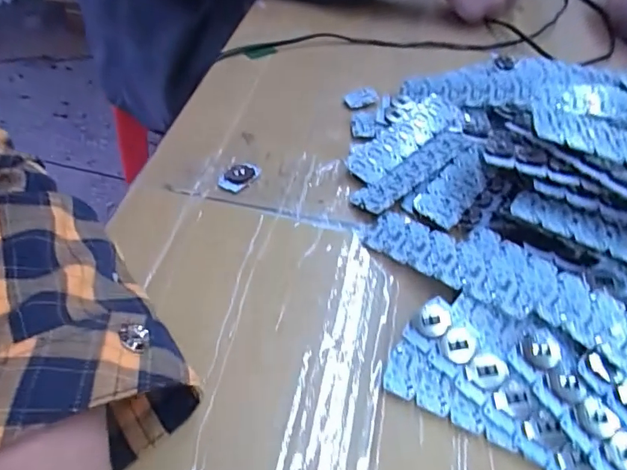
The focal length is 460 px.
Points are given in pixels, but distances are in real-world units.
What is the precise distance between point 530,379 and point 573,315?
0.139ft

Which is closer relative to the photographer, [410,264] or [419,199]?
[410,264]

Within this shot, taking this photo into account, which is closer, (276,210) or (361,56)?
(276,210)

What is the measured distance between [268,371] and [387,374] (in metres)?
0.062

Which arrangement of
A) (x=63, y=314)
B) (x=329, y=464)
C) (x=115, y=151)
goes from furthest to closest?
(x=115, y=151), (x=329, y=464), (x=63, y=314)

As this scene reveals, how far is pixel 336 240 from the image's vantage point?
0.306 metres

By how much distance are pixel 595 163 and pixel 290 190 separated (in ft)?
0.615

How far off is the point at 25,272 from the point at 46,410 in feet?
0.240

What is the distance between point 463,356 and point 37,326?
198 millimetres

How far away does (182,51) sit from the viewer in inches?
30.23

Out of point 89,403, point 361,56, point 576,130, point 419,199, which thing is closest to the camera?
point 89,403

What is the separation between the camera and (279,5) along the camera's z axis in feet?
1.668

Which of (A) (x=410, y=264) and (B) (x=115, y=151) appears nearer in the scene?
(A) (x=410, y=264)

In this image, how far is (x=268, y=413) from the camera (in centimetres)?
23.3

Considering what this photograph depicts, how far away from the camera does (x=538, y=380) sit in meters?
0.229

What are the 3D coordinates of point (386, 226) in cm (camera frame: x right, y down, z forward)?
(4.8, -0.5, 30.6)

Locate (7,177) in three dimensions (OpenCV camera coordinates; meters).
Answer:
(-0.155, -0.029, 0.236)

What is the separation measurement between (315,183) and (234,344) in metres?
0.138

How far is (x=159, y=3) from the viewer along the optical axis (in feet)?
2.332

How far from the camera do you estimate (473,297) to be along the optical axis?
0.259 m

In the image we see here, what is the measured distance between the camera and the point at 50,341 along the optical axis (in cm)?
18.1

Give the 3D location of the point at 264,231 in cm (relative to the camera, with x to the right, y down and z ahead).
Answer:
(-3.2, -0.3, 30.7)

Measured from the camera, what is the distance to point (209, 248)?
1.126ft
